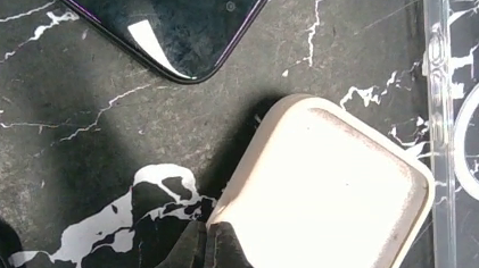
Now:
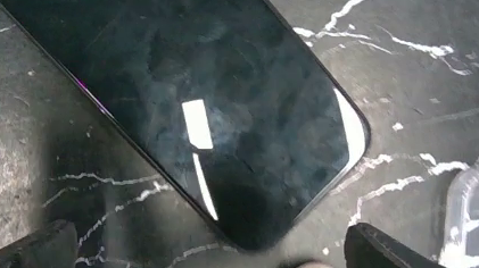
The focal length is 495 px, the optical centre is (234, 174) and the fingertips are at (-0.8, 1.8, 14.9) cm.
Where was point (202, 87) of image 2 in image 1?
out of view
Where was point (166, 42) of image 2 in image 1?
out of view
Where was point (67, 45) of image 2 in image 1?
out of view
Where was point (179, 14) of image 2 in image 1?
out of view
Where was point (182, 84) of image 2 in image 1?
out of view
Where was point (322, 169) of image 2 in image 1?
out of view
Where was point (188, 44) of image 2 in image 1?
out of view
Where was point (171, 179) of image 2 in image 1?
[70, 3]
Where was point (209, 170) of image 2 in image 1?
out of view
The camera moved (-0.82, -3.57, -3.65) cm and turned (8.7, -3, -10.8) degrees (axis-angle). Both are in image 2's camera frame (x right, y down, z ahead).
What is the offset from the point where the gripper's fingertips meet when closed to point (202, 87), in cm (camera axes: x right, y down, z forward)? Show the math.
Same point in image 1: out of view, so can't triangulate
Depth ≈ 17.5 cm
Right of the camera = (x - centre x) * depth / focal length = (202 - 234) * 17.5 / 495 = -1.1 cm
Down from the camera = (y - centre y) * depth / focal length = (87 - 174) * 17.5 / 495 = -3.1 cm
Offset = (right, down, depth) - fingertips = (-1.1, -3.1, 17.5) - (-0.8, 1.8, 14.9) = (-0.3, -4.9, 2.6) cm
Is that point where the fingertips would close? no
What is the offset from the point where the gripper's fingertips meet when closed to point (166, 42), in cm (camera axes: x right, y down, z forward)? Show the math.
Same point in image 1: out of view, so can't triangulate
Depth ≈ 17.2 cm
Right of the camera = (x - centre x) * depth / focal length = (166 - 234) * 17.2 / 495 = -2.4 cm
Down from the camera = (y - centre y) * depth / focal length = (42 - 174) * 17.2 / 495 = -4.6 cm
Offset = (right, down, depth) - fingertips = (-2.4, -4.6, 17.2) - (-0.8, 1.8, 14.9) = (-1.6, -6.4, 2.3) cm
Is that point where the fingertips would close? no
